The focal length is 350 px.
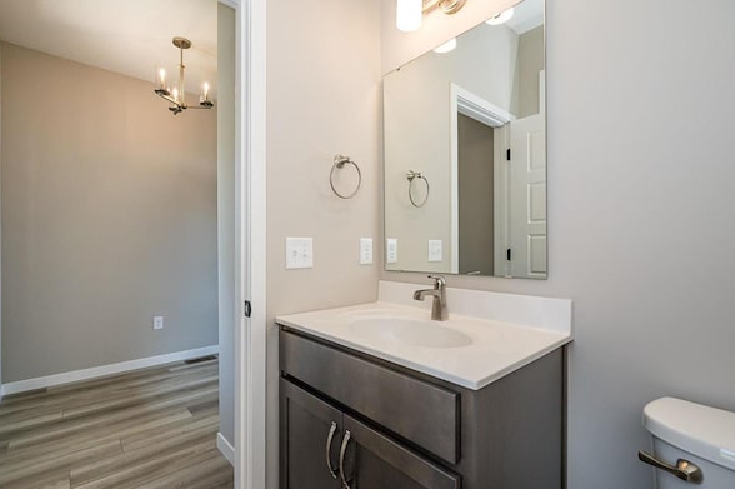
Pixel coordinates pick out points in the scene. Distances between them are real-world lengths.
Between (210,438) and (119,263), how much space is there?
185cm

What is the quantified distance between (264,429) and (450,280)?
913mm

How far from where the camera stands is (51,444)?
78.3 inches

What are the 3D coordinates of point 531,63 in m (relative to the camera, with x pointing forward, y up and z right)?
(1.21, 0.62, 0.56)

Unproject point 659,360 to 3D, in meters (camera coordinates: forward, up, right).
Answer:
(0.94, -0.31, 0.78)

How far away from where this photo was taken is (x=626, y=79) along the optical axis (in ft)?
3.28

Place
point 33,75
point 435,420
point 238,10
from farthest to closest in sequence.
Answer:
point 33,75 → point 238,10 → point 435,420

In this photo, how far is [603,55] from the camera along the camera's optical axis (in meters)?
1.05

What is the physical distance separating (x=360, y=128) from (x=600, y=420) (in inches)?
55.3

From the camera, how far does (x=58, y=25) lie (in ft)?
7.78

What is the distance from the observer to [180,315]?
11.1ft

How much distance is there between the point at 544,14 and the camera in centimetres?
116

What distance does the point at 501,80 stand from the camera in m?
1.29

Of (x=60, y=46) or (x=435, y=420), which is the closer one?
(x=435, y=420)

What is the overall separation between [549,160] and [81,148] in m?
3.42

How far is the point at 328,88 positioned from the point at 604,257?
47.4 inches

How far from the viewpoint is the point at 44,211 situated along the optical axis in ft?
8.94

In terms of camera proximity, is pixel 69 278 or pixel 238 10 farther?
pixel 69 278

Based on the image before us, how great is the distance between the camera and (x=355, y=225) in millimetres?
1604

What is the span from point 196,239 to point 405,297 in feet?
8.71

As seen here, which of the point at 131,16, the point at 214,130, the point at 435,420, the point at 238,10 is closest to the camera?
the point at 435,420

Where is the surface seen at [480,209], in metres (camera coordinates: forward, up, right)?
(1.40, 0.14, 0.45)

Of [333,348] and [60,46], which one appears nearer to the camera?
[333,348]
